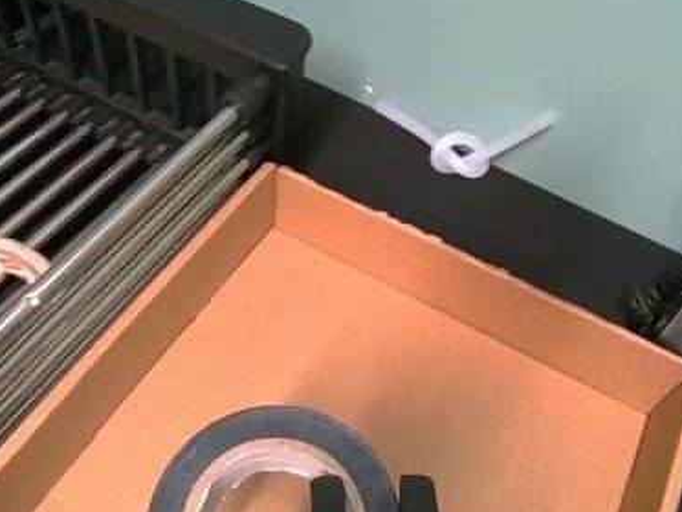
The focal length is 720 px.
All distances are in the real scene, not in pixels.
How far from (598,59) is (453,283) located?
0.386 feet

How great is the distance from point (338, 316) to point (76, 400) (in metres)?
0.117

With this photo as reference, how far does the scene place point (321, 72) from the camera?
0.417m

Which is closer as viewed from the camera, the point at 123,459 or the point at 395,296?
the point at 123,459

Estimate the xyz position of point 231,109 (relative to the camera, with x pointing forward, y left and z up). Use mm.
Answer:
(284, 42, 57)

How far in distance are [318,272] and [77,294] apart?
0.123 m

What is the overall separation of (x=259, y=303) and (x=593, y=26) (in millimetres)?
187

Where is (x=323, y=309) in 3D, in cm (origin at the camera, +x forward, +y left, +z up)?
(32.1, 0.8, -2.4)

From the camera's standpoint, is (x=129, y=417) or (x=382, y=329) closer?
(x=129, y=417)

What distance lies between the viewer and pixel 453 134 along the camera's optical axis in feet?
1.226

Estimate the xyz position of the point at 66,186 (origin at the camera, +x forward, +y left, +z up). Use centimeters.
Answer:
(34.3, 13.0, 3.3)

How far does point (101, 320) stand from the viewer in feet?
0.842

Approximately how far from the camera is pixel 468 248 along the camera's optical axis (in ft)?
1.153

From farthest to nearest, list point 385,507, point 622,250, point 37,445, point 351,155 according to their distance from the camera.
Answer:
1. point 351,155
2. point 622,250
3. point 37,445
4. point 385,507

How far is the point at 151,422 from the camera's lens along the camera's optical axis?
28.1 centimetres

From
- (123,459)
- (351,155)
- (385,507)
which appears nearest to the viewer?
(385,507)

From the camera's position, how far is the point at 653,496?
24.6cm

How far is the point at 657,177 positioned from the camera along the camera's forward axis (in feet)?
1.110

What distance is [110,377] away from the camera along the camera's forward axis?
0.876ft

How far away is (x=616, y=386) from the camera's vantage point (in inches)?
11.77

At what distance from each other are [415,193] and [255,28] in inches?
4.68

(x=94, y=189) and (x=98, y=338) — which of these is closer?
(x=98, y=338)

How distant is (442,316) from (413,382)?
3.8cm
